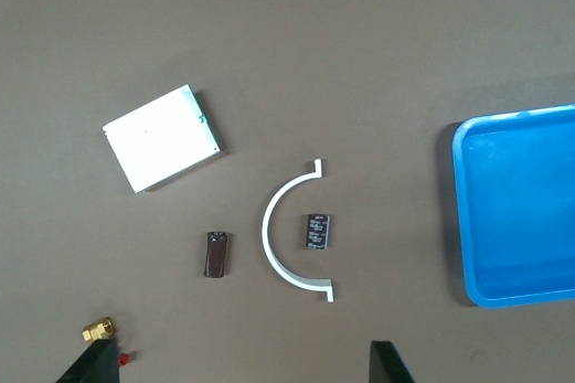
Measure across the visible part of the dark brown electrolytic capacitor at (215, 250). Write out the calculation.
Actual size ≈ 6.4 cm
Edges: (213, 277), (218, 232)
Size in the image = √((218 − 213)² + (277 − 232)²) = 45 px
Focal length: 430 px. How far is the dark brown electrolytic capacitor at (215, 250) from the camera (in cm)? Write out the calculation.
Depth = focal length × actual size ÷ size in the image = 430 × 6.4 ÷ 45 = 61.2 cm
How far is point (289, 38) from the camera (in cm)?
59.2
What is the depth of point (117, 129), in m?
0.569
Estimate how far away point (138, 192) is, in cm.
61.6
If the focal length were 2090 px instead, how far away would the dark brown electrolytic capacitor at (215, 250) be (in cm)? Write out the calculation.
Depth = focal length × actual size ÷ size in the image = 2090 × 6.4 ÷ 45 = 297.2 cm
